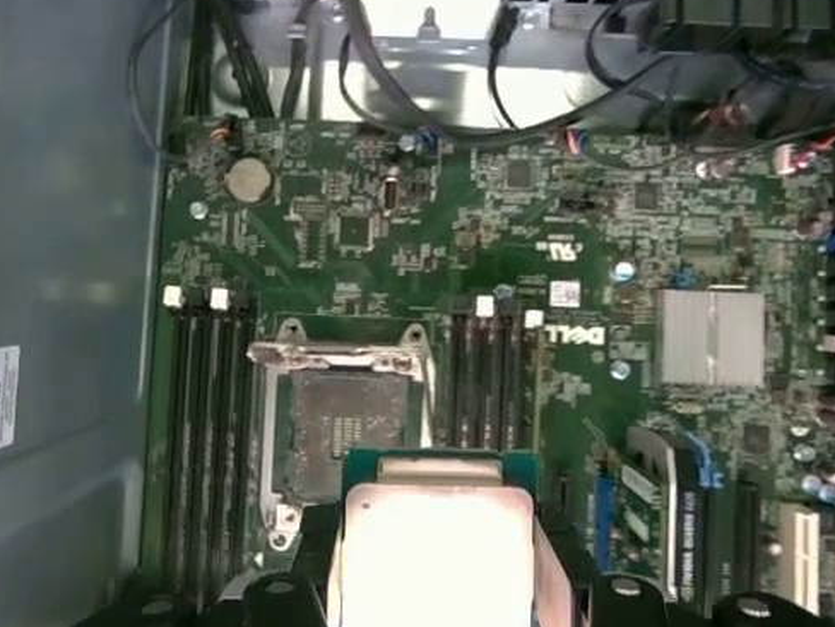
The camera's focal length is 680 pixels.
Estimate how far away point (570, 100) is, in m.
0.325
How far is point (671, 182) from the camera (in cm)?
30.7
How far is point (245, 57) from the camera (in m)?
0.325
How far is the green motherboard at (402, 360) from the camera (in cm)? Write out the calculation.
Real size ≈ 29.8 cm
Opposite edges: (154, 356), (820, 369)
Size in pixels = √((820 − 154)² + (369 − 356)²) = 666 px
Distance = focal length × real size / size in pixels = 680 × 29.8 / 666 = 30.4 cm
